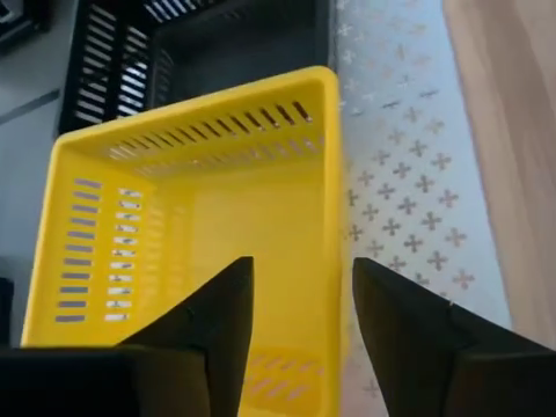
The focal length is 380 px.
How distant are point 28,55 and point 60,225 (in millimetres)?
2814

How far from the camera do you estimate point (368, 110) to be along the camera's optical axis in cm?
17.4

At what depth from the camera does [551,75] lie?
263 millimetres

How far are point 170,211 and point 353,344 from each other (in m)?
0.125

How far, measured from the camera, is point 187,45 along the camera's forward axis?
24.7 cm

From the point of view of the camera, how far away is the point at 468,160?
0.150m

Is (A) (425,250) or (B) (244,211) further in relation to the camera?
(B) (244,211)

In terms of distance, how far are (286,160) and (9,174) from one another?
2.582m

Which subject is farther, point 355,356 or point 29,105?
point 29,105

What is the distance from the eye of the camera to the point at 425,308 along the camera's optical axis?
2.84 inches

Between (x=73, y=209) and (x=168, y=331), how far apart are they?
15.1cm

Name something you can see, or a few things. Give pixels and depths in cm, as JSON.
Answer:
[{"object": "yellow basket", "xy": [198, 209], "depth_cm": 20.9}]

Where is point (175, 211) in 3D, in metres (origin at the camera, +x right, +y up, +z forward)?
(-0.059, -0.002, 0.216)

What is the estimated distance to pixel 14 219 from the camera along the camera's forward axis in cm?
207.4

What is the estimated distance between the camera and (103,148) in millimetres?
185

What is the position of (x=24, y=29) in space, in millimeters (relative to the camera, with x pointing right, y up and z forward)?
(-1574, 1112, 2289)

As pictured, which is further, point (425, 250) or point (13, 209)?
point (13, 209)

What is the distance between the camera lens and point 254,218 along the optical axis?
0.192 m
